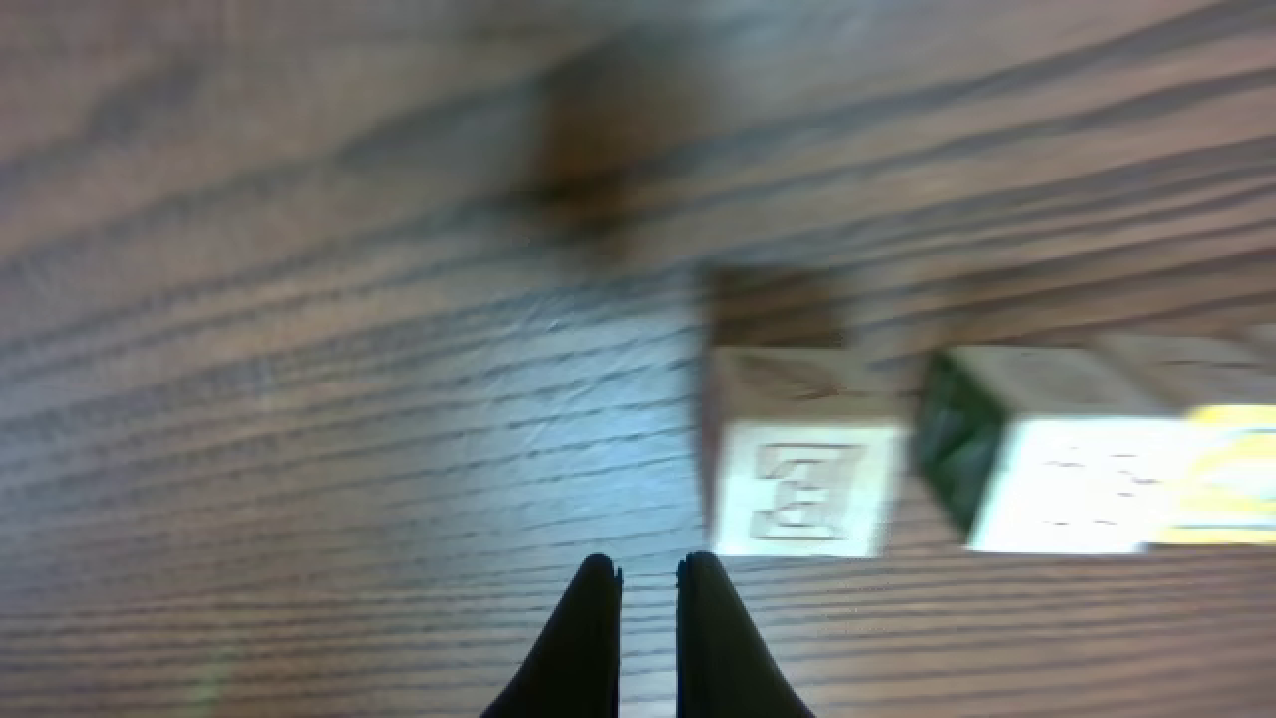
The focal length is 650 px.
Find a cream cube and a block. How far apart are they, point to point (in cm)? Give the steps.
Cream cube: at (1211, 375), depth ~ 12.0 cm
Block: at (804, 419), depth ~ 10.8 cm
Offset across the image ~ 8.0 cm
Depth offset = 12.0 - 10.8 = 1.2 cm
Distance = sqrt(offset across the image**2 + depth offset**2) = sqrt(8.0**2 + 1.2**2) = 8.1 cm
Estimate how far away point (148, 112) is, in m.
0.112
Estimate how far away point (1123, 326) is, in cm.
13.3
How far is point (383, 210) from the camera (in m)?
0.120
